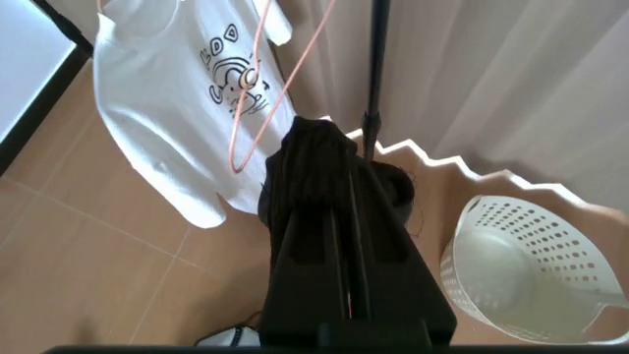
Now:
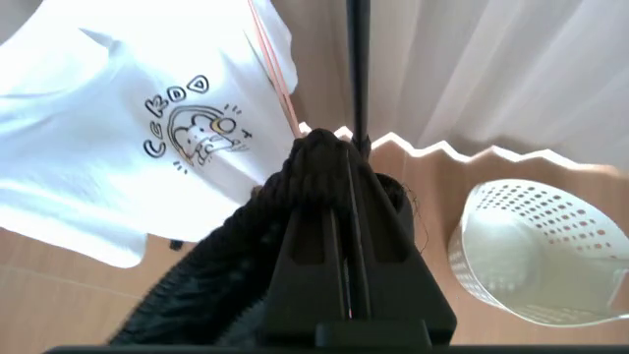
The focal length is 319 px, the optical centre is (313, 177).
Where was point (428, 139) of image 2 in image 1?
[443, 151]
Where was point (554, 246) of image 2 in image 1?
[545, 274]
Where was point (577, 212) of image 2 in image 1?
[571, 243]
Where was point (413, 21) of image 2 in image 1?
[444, 32]
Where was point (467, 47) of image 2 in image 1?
[490, 65]
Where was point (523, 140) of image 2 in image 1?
[534, 169]
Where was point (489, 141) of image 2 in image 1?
[502, 164]
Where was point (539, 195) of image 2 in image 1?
[538, 219]
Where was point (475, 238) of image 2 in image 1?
[468, 253]
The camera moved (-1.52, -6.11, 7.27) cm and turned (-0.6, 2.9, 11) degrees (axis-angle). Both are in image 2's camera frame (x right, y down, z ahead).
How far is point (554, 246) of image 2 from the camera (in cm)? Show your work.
In image 1: (545, 274)
Lens distortion: small
With the camera's turn undone = (545, 274) rotated by (0.6, -2.9, -11) degrees = (534, 224)
Disparity in y = 224 - 246 = -22 px
Pixels from centre = 224 - 177 = 47 px
Depth = (focal length × move down - pixels from centre × move ahead) / disparity = (319 × (-6.11) - 47 × 7.27) / (-22) = (-1949.09 - 341.69) / (-22) = -2290.78 / (-22) = 104.1 cm
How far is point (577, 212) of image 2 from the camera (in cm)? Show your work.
In image 1: (571, 243)
Lens distortion: small
With the camera's turn undone = (571, 243) rotated by (0.6, -2.9, -11) degrees = (552, 190)
Disparity in x = 552 - 577 = -25 px
Pixels from centre = 552 - 313 = 239 px
Depth = (focal length × move right - pixels from centre × move ahead) / disparity = (319 × (-1.52) - 239 × 7.27) / (-25) = (-484.88 - 1737.53) / (-25) = -2222.41 / (-25) = 88.9 cm
